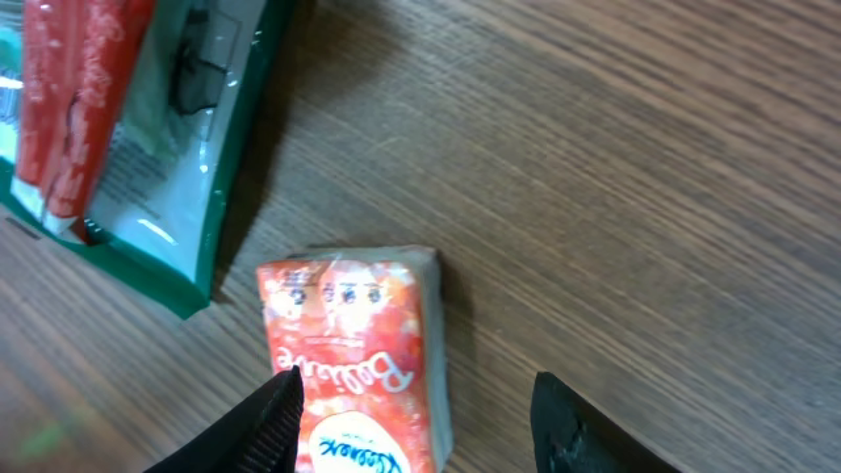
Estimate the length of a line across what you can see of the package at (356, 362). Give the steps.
True size: about 5.4 cm
Edge pixels: (273, 369), (444, 356)
Size in pixels = sqrt((444 - 273)^2 + (369 - 356)^2) = 171 px
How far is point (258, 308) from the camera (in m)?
0.17
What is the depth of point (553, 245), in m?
0.13
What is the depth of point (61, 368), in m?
0.21
